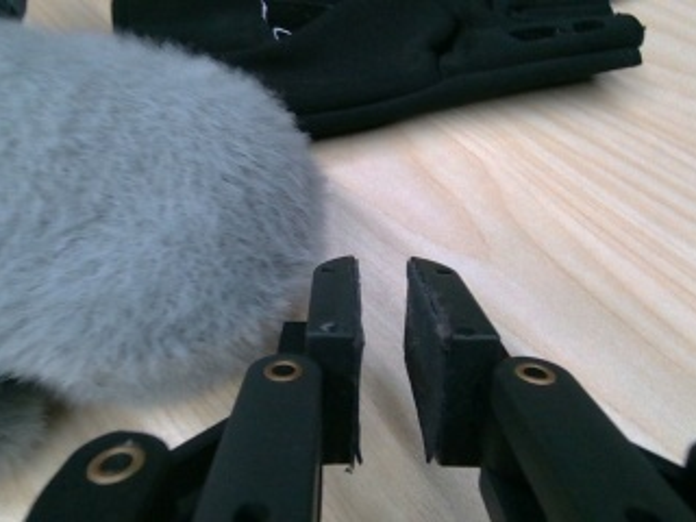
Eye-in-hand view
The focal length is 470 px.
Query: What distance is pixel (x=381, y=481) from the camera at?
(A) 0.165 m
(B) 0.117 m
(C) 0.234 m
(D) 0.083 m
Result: B
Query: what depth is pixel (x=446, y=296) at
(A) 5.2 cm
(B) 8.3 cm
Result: B
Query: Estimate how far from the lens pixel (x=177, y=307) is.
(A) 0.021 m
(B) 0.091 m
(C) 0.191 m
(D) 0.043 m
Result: B
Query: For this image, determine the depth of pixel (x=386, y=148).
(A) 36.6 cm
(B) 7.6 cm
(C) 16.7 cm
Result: C
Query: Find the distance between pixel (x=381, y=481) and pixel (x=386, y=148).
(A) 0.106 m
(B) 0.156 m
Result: A
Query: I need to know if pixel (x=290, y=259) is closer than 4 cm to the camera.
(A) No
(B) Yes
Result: A
